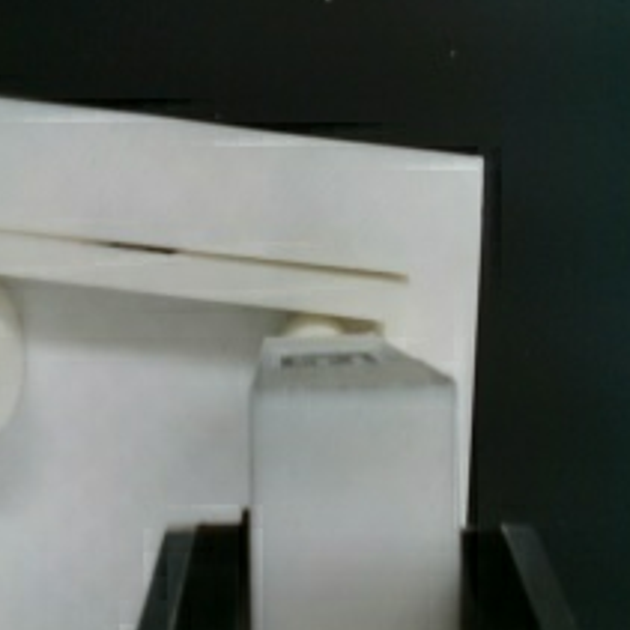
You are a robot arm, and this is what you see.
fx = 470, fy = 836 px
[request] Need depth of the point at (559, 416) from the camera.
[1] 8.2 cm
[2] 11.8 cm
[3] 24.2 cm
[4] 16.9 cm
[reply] 4
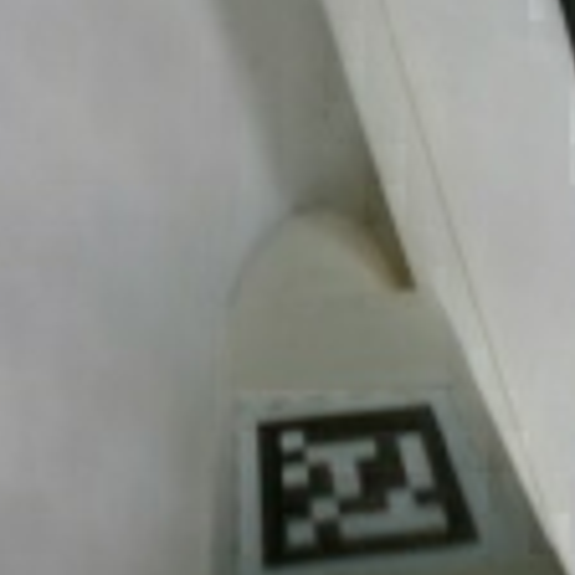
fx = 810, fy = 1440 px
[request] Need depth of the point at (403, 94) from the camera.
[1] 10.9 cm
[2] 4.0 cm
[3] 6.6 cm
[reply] 1
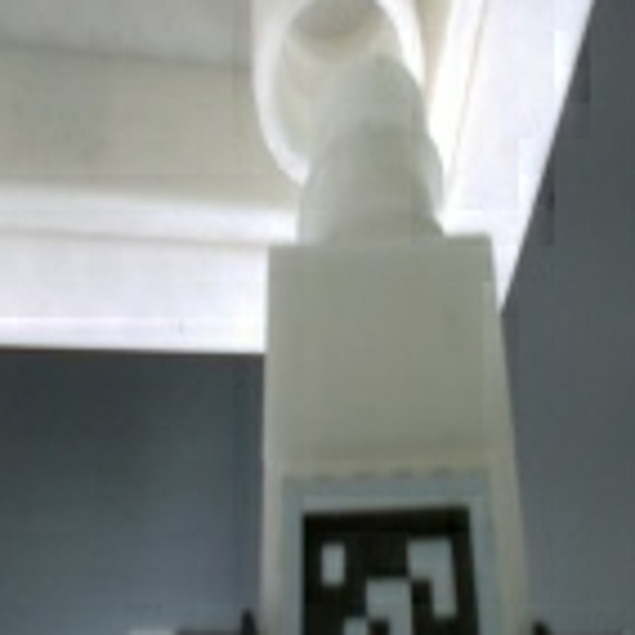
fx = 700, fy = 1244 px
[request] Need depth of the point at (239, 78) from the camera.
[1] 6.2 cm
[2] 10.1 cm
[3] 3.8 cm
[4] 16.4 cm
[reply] 4
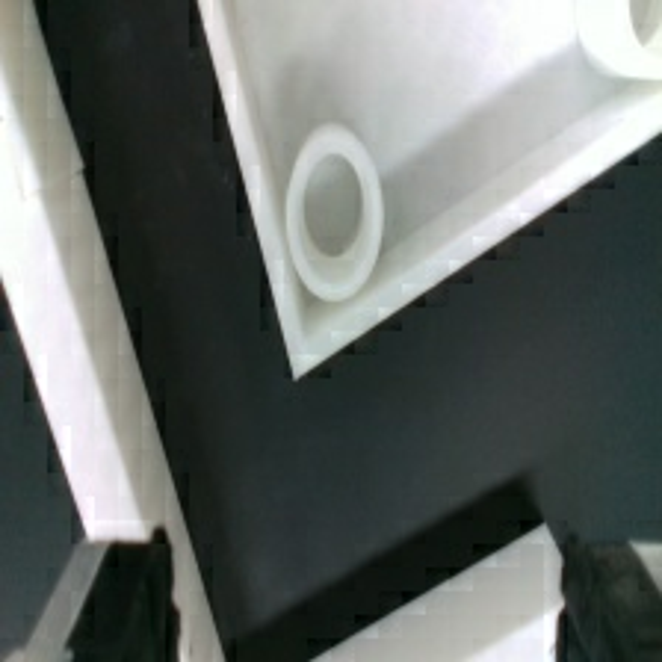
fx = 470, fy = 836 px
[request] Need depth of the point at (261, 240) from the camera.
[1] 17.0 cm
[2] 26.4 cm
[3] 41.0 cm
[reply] 1
